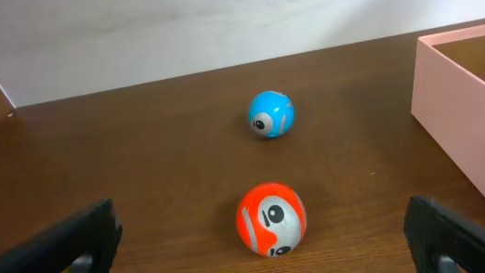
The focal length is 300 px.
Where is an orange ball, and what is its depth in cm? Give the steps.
Pixel: (270, 209)
Opposite edges: (255, 188), (287, 252)
Size in pixels = √((287 - 255)² + (252 - 188)²) = 72 px
Actual size ≈ 5.4 cm
Depth = focal length × actual size / size in pixels = 300 × 5.4 / 72 = 22.5 cm
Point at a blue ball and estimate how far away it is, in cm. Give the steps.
Pixel: (270, 109)
Opposite edges: (249, 114), (294, 114)
Size in pixels = 294 - 249 = 45 px
Actual size ≈ 5.6 cm
Depth = focal length × actual size / size in pixels = 300 × 5.6 / 45 = 37.3 cm
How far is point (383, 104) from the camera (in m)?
0.412
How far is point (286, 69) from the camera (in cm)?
56.4
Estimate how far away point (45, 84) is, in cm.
63.1
